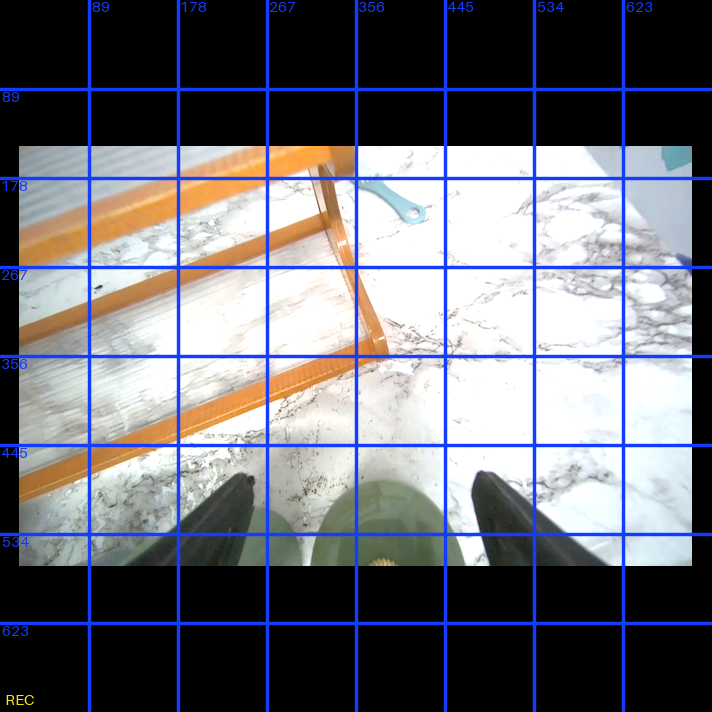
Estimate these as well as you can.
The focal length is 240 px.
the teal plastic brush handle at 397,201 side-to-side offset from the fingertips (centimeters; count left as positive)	-5
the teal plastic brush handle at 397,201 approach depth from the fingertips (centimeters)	29
